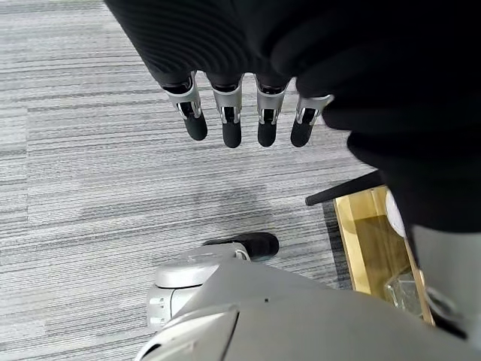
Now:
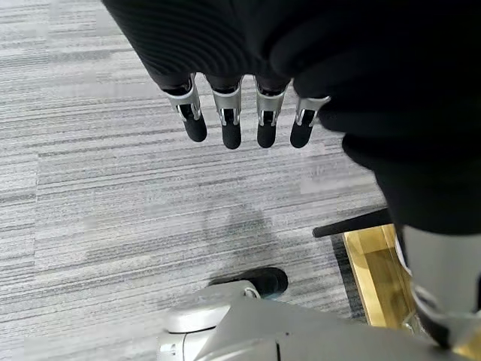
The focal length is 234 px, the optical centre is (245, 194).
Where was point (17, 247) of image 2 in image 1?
[9, 201]
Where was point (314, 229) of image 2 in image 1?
[307, 198]
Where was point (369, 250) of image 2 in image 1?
[358, 217]
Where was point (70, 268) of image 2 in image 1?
[64, 224]
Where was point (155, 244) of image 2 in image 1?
[150, 204]
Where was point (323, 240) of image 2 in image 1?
[315, 208]
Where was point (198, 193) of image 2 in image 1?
[193, 157]
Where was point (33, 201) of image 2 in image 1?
[24, 156]
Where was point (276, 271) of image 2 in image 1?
[268, 236]
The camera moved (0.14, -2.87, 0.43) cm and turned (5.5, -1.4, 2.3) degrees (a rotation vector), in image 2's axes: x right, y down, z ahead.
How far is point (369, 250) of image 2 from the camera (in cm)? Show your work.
Match in image 1: (358, 217)
Lens distortion: small
Without the rotation = (358, 217) rotated by (-5.5, 1.4, -2.3) degrees = (368, 236)
Parallax in y = 236 − 250 = -14 px
Pixels from centre = 236 − 194 = 42 px
Depth = (focal length × move down − pixels from centre × move ahead) / parallax = (234 × (-2.87) − 42 × 0.43) / (-14) = (-671.58 − 18.06) / (-14) = -689.64 / (-14) = 49.3 cm
